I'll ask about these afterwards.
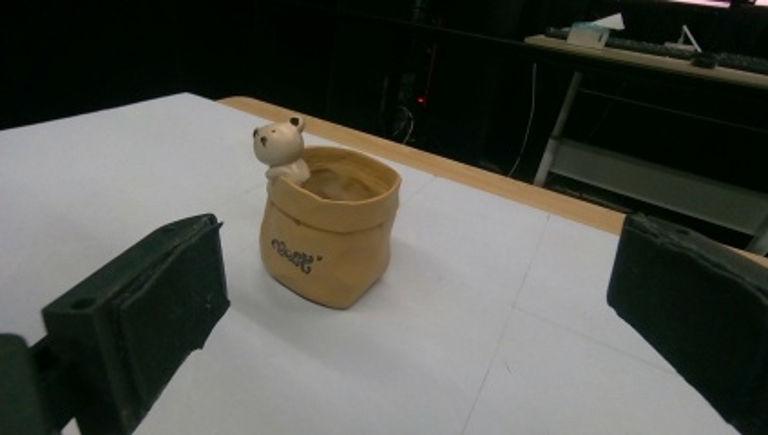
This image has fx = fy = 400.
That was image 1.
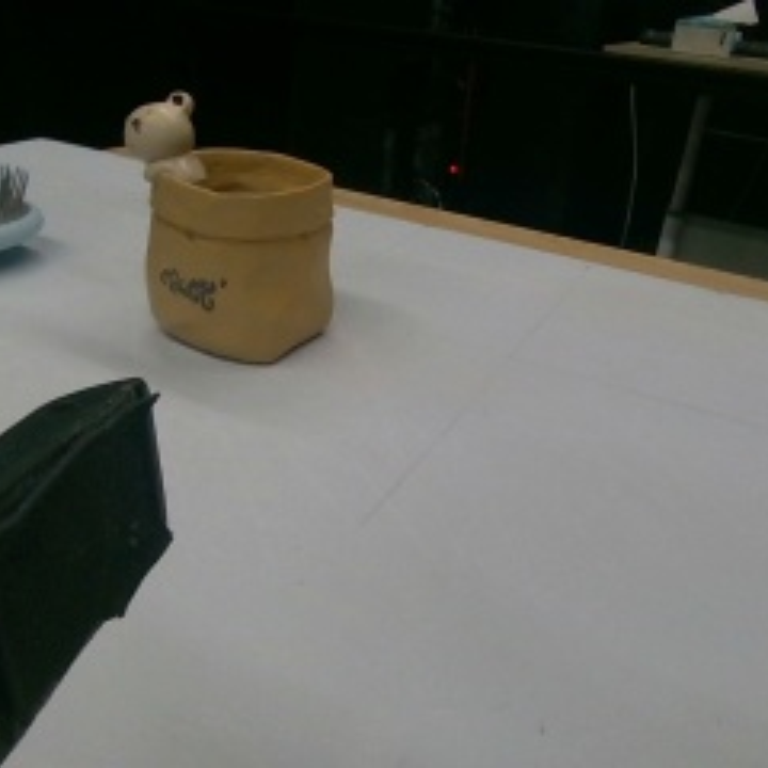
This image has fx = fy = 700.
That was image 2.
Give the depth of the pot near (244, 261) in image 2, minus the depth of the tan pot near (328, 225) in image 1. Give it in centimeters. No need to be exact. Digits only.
8
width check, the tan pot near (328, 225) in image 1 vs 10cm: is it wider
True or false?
False.
